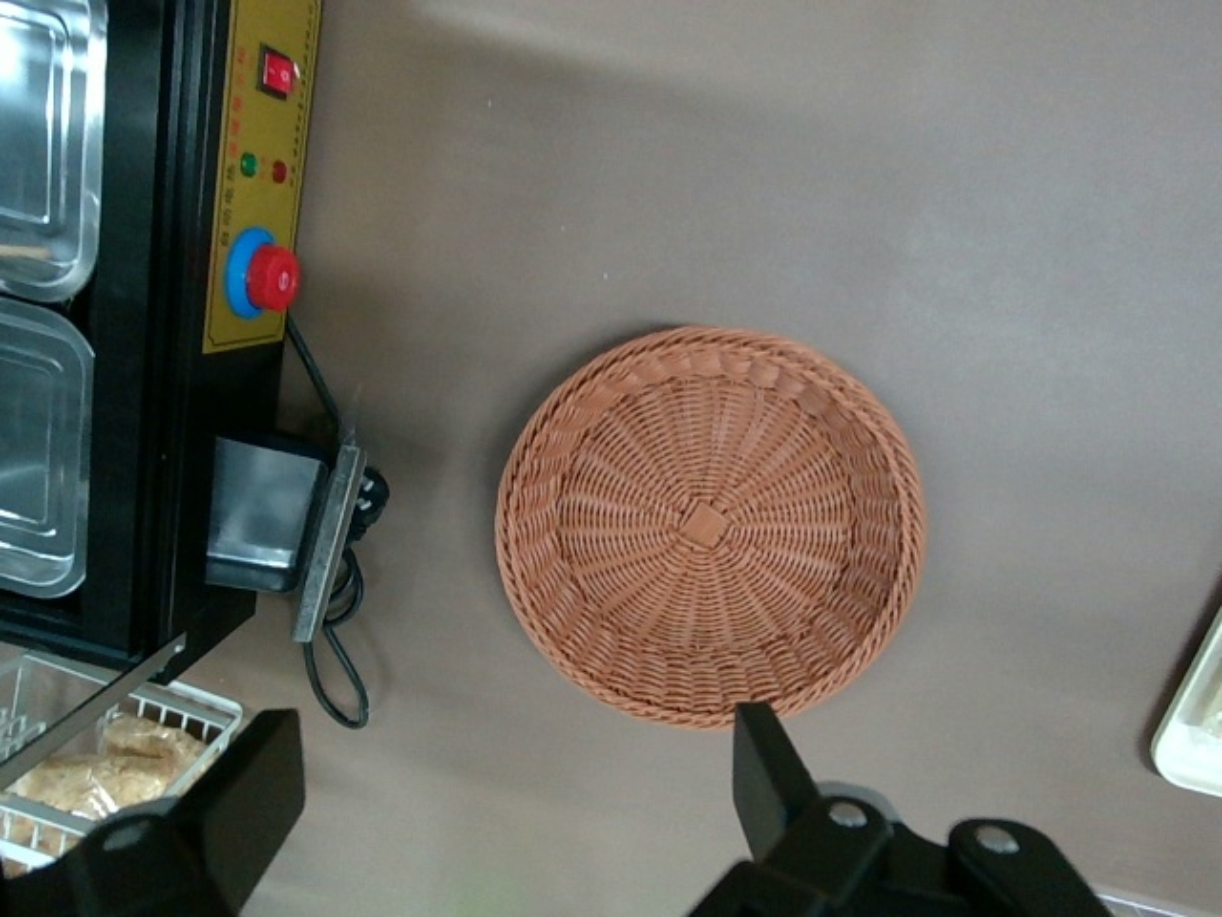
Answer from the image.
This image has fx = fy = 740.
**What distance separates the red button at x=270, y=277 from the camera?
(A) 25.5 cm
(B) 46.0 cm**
(B) 46.0 cm

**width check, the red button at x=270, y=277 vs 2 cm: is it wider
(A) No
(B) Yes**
(B) Yes

